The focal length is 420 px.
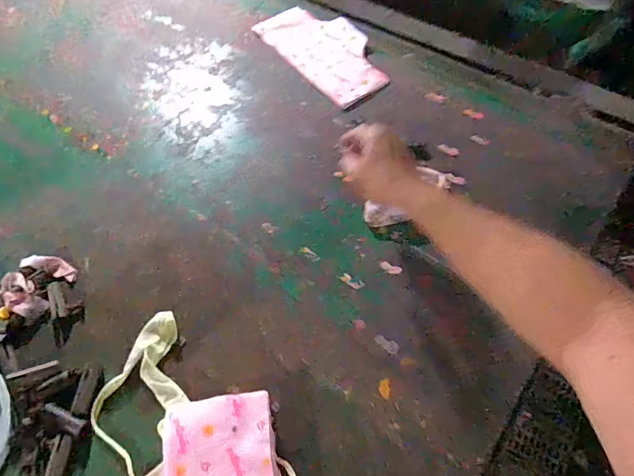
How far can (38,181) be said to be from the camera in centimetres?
72.3

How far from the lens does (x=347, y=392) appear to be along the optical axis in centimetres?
56.8

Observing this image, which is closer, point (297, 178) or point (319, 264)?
point (319, 264)

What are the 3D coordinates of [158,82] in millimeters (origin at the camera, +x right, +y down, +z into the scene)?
(-319, -313, 832)

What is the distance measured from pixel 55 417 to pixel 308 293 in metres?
0.370

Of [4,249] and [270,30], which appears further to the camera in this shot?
[270,30]

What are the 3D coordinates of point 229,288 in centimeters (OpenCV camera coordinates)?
(-13.2, 7.5, 62.6)

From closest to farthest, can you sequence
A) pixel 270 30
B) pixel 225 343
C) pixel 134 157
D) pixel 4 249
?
pixel 225 343 → pixel 4 249 → pixel 134 157 → pixel 270 30

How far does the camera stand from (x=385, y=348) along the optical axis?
22.92 inches

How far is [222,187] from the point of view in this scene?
2.350 ft

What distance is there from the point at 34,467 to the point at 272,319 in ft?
1.131

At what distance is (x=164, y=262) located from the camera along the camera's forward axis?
2.114 feet

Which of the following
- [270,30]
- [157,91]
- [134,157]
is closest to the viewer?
[134,157]

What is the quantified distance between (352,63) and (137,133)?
431mm

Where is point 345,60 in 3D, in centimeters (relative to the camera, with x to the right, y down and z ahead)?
(5.5, -35.0, 83.7)

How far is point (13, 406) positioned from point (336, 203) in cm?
53.4

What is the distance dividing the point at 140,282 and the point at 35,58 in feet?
2.063

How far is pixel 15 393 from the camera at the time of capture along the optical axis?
53.7 centimetres

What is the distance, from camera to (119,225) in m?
0.679

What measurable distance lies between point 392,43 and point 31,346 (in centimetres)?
82.2

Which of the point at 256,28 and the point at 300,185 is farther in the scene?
the point at 256,28

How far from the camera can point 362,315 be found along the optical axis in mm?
603

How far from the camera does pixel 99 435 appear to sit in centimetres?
52.2
